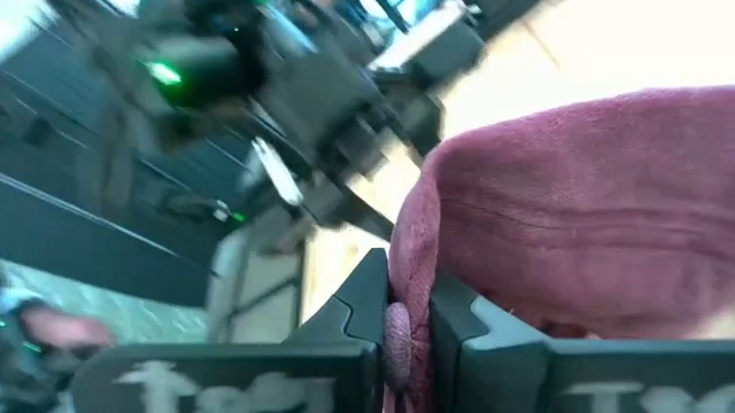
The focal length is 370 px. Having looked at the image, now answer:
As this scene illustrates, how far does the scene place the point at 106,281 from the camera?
6.897ft

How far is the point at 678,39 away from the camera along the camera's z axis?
0.302 meters

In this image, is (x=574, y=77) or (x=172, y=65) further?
(x=574, y=77)

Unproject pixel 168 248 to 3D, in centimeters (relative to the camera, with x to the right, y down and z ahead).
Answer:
(-135.3, 28.3, 254.7)

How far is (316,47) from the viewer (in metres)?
0.171

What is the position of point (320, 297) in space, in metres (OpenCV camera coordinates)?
(-0.054, 0.110, 0.453)

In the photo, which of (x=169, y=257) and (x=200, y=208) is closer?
(x=200, y=208)

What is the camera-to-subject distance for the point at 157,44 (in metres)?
0.190

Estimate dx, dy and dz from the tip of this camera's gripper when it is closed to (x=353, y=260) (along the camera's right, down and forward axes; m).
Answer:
(-0.025, 0.046, 0.338)

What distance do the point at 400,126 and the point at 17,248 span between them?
251.4 centimetres

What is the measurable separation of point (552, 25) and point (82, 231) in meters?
2.647

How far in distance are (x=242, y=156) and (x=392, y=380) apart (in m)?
3.595

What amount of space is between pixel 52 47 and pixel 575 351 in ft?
10.867

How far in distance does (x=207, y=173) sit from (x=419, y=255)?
10.642 ft

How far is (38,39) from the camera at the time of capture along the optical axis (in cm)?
237.3

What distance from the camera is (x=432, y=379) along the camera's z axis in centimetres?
7.6

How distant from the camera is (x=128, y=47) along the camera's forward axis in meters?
0.184

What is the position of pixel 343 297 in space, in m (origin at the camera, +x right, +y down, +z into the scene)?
(-0.004, 0.018, 0.074)

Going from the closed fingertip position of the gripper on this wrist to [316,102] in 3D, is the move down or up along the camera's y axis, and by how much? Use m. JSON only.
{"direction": "up", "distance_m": 0.072}

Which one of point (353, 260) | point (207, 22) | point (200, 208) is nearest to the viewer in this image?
point (207, 22)

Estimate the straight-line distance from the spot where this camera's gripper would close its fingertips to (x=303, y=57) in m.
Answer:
0.116

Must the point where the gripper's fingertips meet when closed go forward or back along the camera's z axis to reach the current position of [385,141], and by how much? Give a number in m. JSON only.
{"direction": "forward", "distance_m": 0.121}

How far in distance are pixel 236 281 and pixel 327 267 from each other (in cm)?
223.8

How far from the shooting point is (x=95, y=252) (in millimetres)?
2184

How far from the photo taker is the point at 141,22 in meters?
0.197

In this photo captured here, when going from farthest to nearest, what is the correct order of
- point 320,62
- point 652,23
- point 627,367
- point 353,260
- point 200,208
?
point 200,208
point 353,260
point 652,23
point 320,62
point 627,367

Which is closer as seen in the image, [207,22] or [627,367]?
[627,367]
